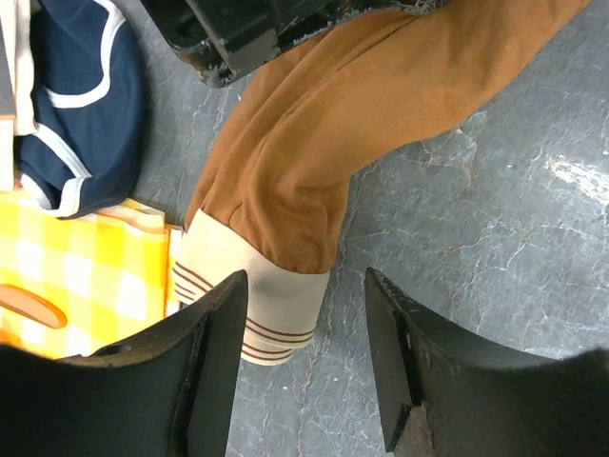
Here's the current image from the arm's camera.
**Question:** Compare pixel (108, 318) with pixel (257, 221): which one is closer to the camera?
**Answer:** Pixel (257, 221).

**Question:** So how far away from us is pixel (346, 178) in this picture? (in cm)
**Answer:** Approximately 15.2 centimetres.

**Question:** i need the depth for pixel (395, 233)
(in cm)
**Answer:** About 16.6 centimetres.

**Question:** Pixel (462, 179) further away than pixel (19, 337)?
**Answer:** no

